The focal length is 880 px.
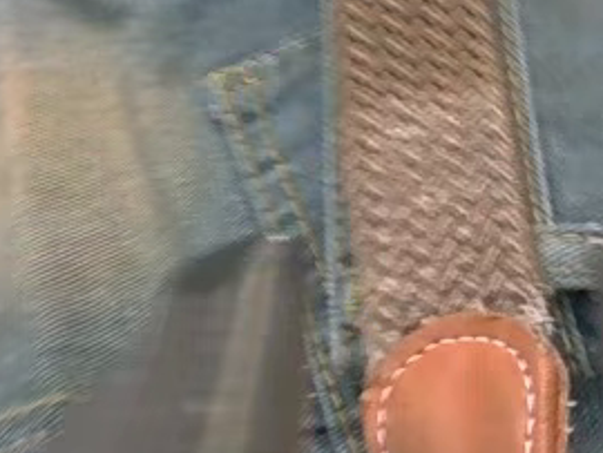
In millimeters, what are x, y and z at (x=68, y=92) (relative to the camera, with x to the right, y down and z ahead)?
(-50, -29, 197)

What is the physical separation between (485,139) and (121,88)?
96 millimetres

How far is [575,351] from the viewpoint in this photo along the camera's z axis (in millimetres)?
122

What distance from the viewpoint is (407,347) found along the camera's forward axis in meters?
0.109

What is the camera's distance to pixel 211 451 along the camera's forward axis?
6.1cm

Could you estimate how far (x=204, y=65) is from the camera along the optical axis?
0.615 feet

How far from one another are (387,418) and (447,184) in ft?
0.114

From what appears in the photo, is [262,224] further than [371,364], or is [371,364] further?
[262,224]

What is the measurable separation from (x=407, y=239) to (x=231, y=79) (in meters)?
0.077

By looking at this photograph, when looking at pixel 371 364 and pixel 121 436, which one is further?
pixel 371 364

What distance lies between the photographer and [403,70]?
0.134 meters

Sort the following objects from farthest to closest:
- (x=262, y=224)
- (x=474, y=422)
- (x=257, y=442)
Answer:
(x=262, y=224)
(x=474, y=422)
(x=257, y=442)

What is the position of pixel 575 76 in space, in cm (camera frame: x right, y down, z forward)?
(4.8, -2.6, 15.2)

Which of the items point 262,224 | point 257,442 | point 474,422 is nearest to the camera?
point 257,442

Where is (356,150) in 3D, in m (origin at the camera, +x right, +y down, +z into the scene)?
(0.008, -0.011, 0.129)

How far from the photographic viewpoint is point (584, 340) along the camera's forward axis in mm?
122

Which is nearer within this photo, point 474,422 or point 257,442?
point 257,442

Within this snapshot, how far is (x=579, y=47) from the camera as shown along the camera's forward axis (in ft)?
0.510

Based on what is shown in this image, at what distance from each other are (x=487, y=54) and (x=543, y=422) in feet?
0.193

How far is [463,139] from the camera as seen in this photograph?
0.125 metres

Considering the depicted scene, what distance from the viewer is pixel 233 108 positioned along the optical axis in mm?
179

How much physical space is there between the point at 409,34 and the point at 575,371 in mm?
57
